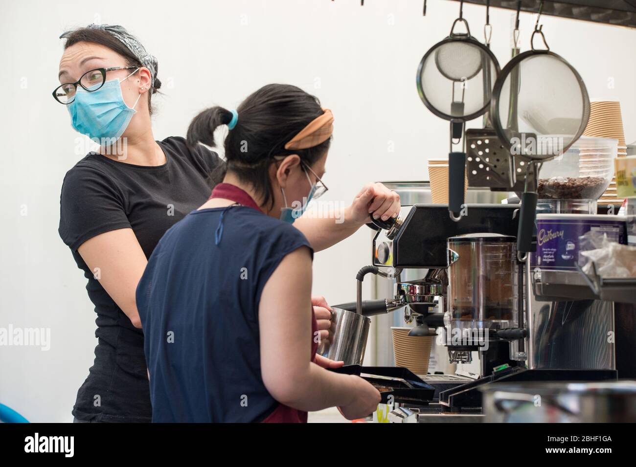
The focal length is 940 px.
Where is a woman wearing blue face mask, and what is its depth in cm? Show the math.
Pixel: (139, 206)
Edge pixels: (123, 28), (148, 418)
Span in pixels = sqrt((148 - 123)**2 + (418 - 28)**2) = 391 px
Real span ~ 73.0 cm
Depth = focal length * real span / span in pixels = 940 * 73.0 / 391 = 175.5 cm
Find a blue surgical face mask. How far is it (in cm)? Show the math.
Pixel: (102, 111)
Edge pixels: (70, 122), (140, 97)
Span in pixels = sqrt((140 - 70)**2 + (122 - 97)**2) = 74 px
Real span ~ 15.0 cm
Depth = focal length * real span / span in pixels = 940 * 15.0 / 74 = 190.5 cm
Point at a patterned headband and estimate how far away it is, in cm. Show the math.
Pixel: (128, 44)
Edge pixels: (89, 25), (158, 64)
Span in pixels = sqrt((158 - 89)**2 + (64 - 25)**2) = 79 px
Real span ~ 15.9 cm
Depth = focal length * real span / span in pixels = 940 * 15.9 / 79 = 189.2 cm
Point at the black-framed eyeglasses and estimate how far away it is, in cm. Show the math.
Pixel: (85, 83)
Edge pixels: (55, 97), (138, 67)
Span in pixels = sqrt((138 - 55)**2 + (97 - 67)**2) = 88 px
Real span ~ 17.4 cm
Depth = focal length * real span / span in pixels = 940 * 17.4 / 88 = 185.9 cm
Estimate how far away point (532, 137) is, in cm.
137.3
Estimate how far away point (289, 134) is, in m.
1.440
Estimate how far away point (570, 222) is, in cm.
150.6
